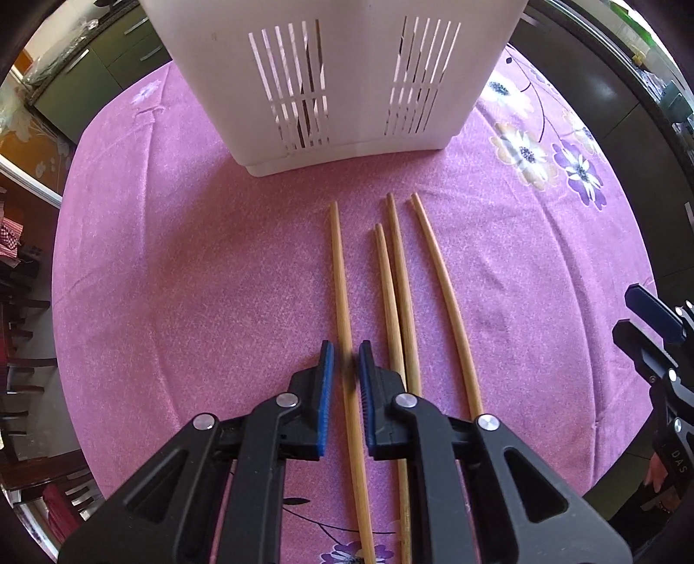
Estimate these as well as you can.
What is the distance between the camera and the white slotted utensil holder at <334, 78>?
I'd say 84 millimeters.
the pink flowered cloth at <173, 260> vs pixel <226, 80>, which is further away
the pink flowered cloth at <173, 260>
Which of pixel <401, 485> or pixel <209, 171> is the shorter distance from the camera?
It's pixel <401, 485>.
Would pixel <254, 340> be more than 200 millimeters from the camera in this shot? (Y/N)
N
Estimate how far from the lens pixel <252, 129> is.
It's roughly 104 millimeters from the lens.
